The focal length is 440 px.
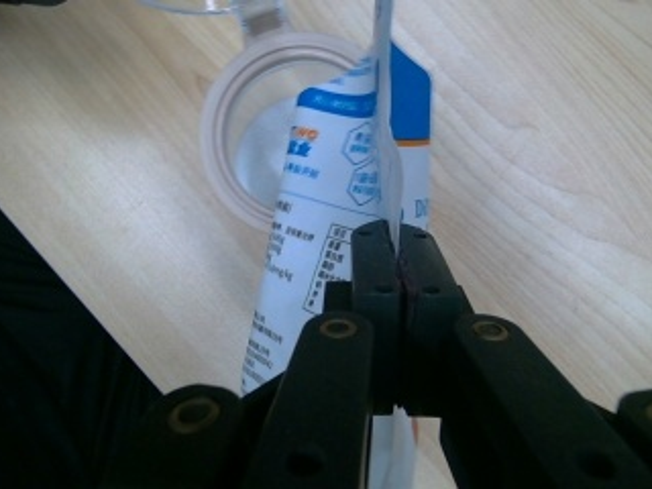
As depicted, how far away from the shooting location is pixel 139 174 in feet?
0.872

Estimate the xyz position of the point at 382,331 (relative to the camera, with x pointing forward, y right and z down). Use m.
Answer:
(0.081, 0.010, 0.016)

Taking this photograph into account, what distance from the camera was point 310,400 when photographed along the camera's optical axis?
5.8 cm

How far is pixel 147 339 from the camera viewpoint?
265 millimetres

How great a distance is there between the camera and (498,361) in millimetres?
64

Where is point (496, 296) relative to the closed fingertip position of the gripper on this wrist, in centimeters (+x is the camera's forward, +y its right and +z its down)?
(14.1, 8.4, 2.4)

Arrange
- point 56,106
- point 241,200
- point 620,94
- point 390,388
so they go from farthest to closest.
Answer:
1. point 56,106
2. point 620,94
3. point 241,200
4. point 390,388

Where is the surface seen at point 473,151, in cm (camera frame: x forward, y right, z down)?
(25.4, 8.6, -5.4)

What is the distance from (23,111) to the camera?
270 mm

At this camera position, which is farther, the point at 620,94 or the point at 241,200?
the point at 620,94

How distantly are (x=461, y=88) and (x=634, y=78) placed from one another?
10.2cm

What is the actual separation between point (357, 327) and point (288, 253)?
72 millimetres

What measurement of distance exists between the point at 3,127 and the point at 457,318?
300 millimetres

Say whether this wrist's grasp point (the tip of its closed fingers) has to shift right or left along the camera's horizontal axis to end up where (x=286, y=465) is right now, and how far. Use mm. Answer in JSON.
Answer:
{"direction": "left", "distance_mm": 20}

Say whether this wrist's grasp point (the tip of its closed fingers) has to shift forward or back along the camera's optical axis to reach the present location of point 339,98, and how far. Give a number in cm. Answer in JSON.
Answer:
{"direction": "forward", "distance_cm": 2.3}

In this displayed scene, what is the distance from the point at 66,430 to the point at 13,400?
3.8cm

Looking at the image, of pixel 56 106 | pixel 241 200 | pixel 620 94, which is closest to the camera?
pixel 241 200

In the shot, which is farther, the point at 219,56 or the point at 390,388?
the point at 219,56

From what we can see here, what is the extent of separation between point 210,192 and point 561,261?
20.9 cm

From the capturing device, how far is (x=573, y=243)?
250 millimetres

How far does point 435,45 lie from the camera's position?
255mm

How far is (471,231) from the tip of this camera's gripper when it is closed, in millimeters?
159

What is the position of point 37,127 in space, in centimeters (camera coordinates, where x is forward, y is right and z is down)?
(27.0, -16.9, -6.9)

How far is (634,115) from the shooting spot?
0.247m

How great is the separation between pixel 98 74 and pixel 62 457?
0.799 ft

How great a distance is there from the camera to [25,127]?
270 mm

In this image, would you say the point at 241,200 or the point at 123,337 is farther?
the point at 123,337
